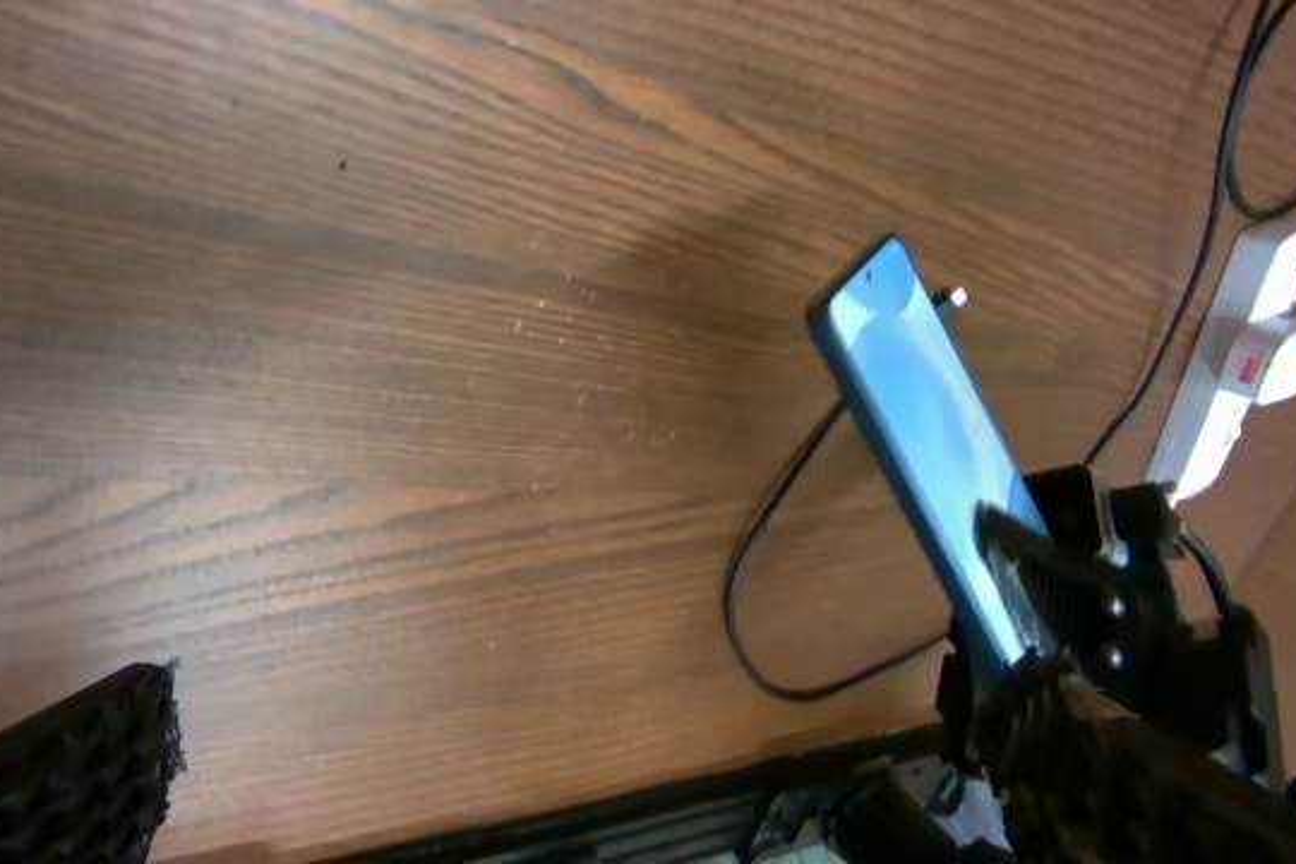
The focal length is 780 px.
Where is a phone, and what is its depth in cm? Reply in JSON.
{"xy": [877, 325], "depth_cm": 23.8}
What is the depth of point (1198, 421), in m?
0.549
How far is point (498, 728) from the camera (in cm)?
38.5
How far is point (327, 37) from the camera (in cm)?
21.9
